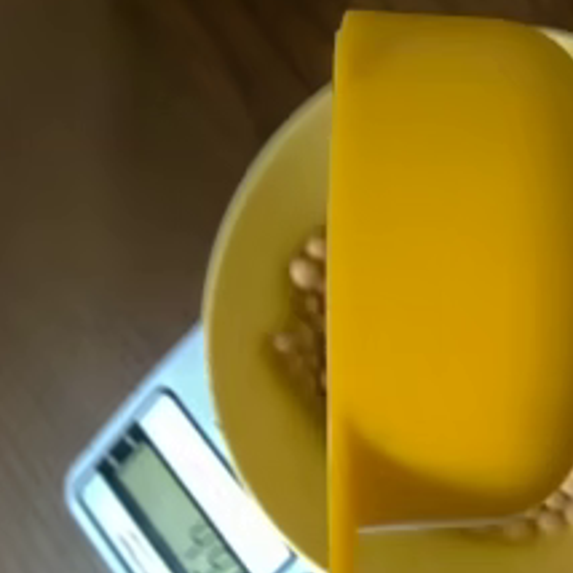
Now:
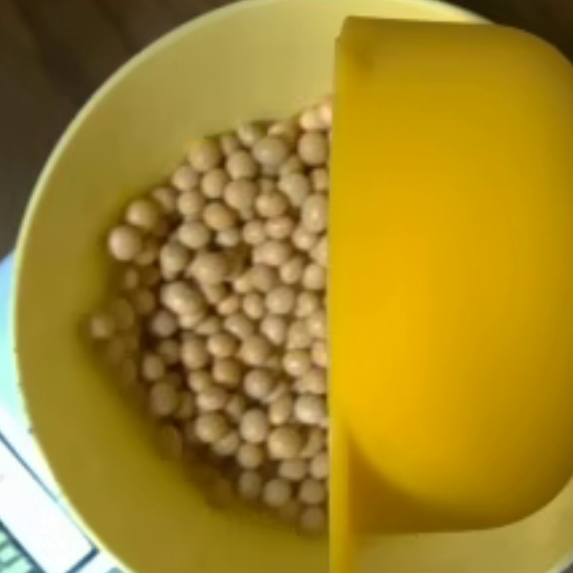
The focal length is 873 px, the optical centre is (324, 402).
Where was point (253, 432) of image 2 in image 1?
hidden
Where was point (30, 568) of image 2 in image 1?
[240, 572]
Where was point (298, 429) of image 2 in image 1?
hidden
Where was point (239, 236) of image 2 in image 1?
hidden
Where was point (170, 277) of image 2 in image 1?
hidden
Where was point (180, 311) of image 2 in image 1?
hidden
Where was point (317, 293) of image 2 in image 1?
hidden
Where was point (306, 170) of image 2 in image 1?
hidden
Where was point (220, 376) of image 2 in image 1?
hidden
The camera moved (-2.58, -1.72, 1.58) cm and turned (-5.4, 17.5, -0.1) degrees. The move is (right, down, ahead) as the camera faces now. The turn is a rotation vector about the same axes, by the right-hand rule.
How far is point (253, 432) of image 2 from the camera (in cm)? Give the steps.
Same point in image 1: hidden, so can't triangulate
Estimated depth ≈ 19.1 cm
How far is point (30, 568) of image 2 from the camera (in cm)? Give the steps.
Same point in image 1: (240, 572)
Lens distortion: small
Without the rotation = (240, 572) rotated by (5.4, -17.5, 0.1) degrees = (-44, 497)
Parallax in x = -44 − 30 = -74 px
Pixels from centre = -44 − 324 = -368 px
Depth = (focal length × move right − pixels from centre × move ahead) ÷ parallax = (873 × (-2.58) − (-368) × 1.58) ÷ (-74) = (-2252.34 − (-581.44)) ÷ (-74) = -1670.9 ÷ (-74) = 22.6 cm
